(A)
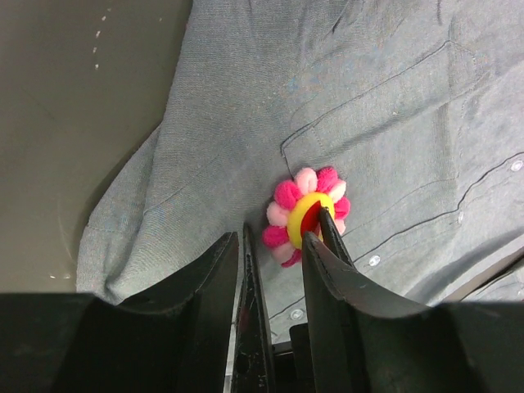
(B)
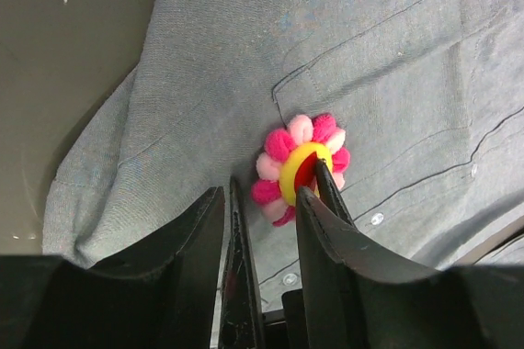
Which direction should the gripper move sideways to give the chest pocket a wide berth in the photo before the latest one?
left
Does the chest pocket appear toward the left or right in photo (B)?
right
